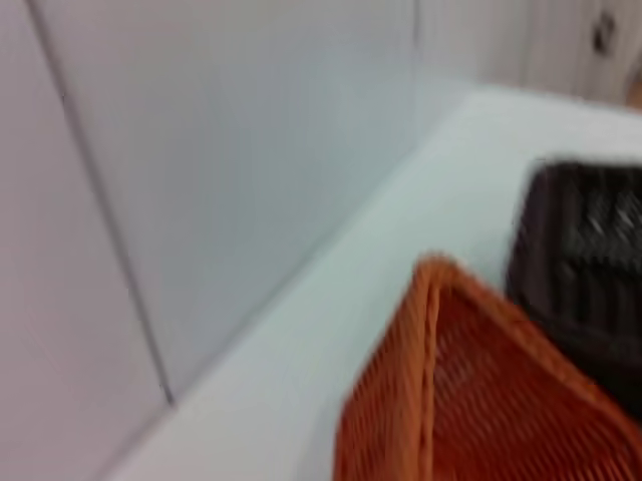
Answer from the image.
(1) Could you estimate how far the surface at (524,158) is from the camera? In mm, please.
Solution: 677mm
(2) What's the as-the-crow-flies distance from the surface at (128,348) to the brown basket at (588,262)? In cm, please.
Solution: 35.8cm
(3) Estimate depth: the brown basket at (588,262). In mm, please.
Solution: 497mm
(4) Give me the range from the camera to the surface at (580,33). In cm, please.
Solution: 137.8cm
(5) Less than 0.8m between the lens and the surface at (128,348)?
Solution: yes
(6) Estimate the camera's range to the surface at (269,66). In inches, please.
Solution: 17.0in
